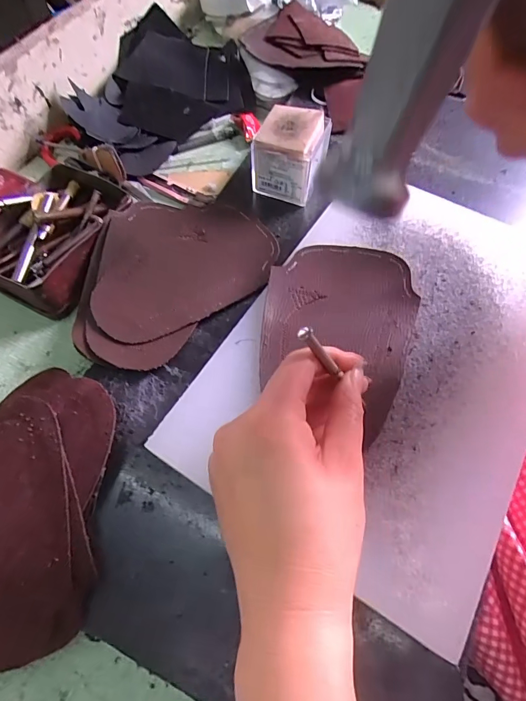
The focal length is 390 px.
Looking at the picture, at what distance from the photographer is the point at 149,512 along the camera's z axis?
0.811 feet

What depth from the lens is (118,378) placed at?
0.943 feet

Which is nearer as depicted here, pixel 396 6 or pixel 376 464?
pixel 396 6

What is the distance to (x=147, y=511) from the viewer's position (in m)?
0.247

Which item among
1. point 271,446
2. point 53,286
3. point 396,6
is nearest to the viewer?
point 396,6

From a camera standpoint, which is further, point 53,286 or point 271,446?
point 53,286

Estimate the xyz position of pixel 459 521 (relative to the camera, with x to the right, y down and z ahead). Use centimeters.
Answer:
(11.1, 9.6, 21.9)

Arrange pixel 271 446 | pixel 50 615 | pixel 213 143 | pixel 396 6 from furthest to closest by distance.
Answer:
1. pixel 213 143
2. pixel 50 615
3. pixel 271 446
4. pixel 396 6

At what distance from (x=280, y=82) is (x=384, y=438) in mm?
416

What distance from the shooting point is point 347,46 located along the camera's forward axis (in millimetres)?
461

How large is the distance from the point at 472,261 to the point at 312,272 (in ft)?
0.414

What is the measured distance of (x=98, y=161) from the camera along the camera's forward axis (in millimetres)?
387

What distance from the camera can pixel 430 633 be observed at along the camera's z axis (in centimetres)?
19.6

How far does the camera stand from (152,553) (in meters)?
0.236

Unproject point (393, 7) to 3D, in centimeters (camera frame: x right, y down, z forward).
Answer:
(3.1, -8.2, 9.3)

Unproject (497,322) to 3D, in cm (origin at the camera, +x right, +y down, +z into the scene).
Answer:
(16.7, -2.0, 27.8)

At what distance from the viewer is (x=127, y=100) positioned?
0.442m

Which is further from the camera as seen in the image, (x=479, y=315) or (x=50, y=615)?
(x=479, y=315)

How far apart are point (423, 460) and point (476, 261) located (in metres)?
0.166

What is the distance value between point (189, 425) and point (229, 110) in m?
0.384

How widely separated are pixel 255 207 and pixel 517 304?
0.230m

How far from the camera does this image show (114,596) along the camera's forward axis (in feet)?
0.734

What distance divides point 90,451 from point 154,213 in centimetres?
20.8
